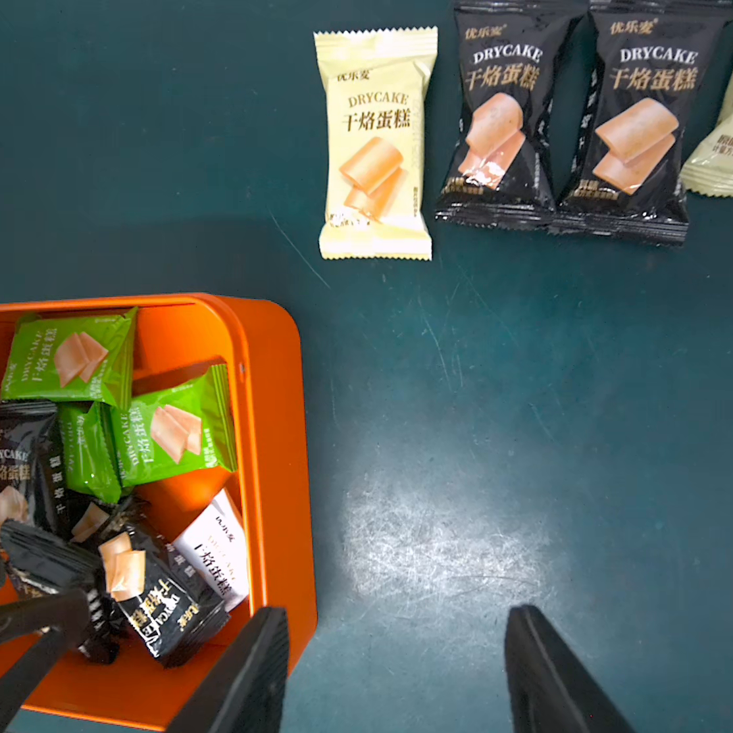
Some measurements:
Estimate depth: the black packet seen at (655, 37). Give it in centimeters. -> about 17.4 cm
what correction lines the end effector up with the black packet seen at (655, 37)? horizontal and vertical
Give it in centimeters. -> 10.9 cm right / 12.7 cm up
